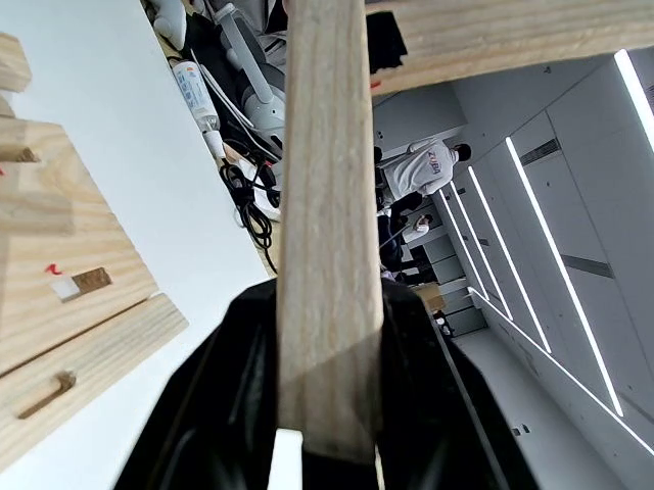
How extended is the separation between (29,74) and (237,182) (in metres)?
0.28

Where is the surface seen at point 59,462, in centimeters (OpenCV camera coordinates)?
(-14.4, 10.8, 16.4)

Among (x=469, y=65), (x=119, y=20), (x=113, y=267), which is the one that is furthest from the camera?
(x=119, y=20)

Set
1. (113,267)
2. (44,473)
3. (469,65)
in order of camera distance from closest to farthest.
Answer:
(469,65) < (44,473) < (113,267)

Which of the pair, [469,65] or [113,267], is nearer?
[469,65]

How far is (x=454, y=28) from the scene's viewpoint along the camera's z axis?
0.12 m

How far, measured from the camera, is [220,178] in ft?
1.52

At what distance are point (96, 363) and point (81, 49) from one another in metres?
0.32

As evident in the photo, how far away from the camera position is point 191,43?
1.768 ft

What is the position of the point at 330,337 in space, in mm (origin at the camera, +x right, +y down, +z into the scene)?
(1, 16, 65)

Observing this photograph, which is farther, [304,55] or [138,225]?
[138,225]

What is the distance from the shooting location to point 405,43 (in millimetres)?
120

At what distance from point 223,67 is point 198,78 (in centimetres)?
20.9

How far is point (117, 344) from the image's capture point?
0.20 meters

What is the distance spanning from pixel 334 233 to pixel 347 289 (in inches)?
0.53

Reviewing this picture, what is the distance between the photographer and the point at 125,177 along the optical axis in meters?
0.29

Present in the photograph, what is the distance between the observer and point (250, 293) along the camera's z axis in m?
0.08

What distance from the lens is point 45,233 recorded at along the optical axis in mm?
181

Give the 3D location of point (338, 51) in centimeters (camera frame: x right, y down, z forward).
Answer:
(0.3, -5.8, 8.5)

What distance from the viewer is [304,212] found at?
0.07 metres

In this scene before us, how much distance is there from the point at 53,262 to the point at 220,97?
1.472 ft

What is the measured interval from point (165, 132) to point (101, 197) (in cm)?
19.2

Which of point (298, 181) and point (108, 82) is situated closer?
point (298, 181)
